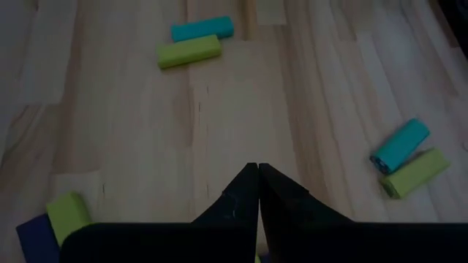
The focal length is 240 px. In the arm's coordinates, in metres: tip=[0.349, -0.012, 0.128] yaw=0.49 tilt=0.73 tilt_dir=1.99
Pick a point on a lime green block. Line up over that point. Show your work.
Lime green block: pixel (195, 50)
Spot straight below the gripper: (238, 201)
Offset right in the picture ≈ -0.051 m
Offset up in the picture ≈ 0.171 m
Picture right, in the arm's axes = (cos(yaw), sin(yaw)) = (cos(0.49), sin(0.49)) = (0.882, 0.471)
Picture up, in the arm's axes = (-sin(yaw), cos(yaw)) = (-0.471, 0.882)
Move = offset right × picture right + offset up × picture up = -0.051 × (0.882, 0.471) + 0.171 × (-0.471, 0.882) = (-0.126, 0.127) m
Target = tip + move = (0.349, -0.012) + (-0.126, 0.127) = (0.223, 0.115) m
Length of the move = √((-0.126)² + 0.127²) = 0.179 m
Already lined up (within 0.02 m)? 0.179 ≥ 0.02, so no
